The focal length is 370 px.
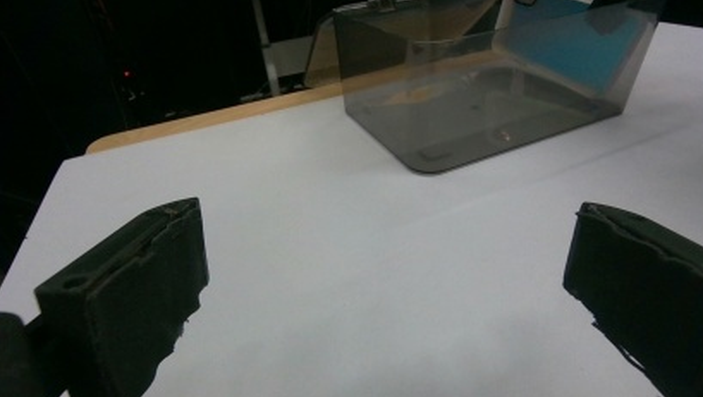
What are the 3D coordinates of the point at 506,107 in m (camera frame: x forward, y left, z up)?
(0.277, -0.115, 0.068)

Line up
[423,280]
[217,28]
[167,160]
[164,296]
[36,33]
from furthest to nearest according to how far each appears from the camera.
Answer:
1. [217,28]
2. [36,33]
3. [167,160]
4. [423,280]
5. [164,296]

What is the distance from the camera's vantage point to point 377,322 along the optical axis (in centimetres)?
18.7

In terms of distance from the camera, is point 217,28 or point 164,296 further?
point 217,28

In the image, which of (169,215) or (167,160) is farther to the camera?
(167,160)

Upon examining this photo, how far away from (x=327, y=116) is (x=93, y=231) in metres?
0.234

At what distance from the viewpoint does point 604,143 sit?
0.301m

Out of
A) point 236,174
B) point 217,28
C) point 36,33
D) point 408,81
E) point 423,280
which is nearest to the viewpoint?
point 423,280

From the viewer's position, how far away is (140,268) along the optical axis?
6.6 centimetres

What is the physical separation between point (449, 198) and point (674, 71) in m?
0.349

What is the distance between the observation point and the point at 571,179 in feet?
0.874

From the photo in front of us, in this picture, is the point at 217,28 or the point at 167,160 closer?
the point at 167,160

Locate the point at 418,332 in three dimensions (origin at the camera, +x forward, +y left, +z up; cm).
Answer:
(18.0, -3.2, -6.5)

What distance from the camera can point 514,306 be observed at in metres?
0.187

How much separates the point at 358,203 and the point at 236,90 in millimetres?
1576

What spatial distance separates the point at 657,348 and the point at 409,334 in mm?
121

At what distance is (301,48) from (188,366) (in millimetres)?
1708

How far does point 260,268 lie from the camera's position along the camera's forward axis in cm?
22.5

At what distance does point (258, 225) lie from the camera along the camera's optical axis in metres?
0.258

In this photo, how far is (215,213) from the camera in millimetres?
274

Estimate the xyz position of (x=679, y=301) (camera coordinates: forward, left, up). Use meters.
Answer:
(0.065, -0.057, -0.018)

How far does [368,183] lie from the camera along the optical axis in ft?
0.944

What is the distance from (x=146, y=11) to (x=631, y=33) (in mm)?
1621
